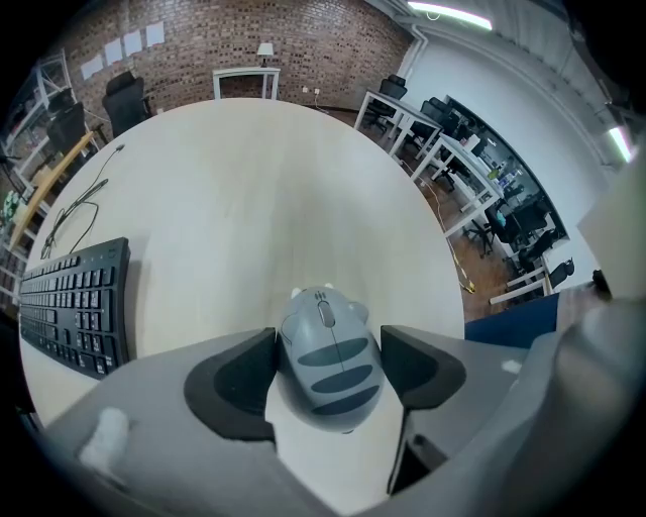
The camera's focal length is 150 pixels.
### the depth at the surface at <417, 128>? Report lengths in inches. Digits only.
82.4

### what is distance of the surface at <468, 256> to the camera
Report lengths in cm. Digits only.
145.6

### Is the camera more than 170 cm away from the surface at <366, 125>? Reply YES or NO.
YES.

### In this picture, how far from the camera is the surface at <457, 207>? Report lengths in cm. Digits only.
191.4

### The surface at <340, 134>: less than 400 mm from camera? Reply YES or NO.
YES.

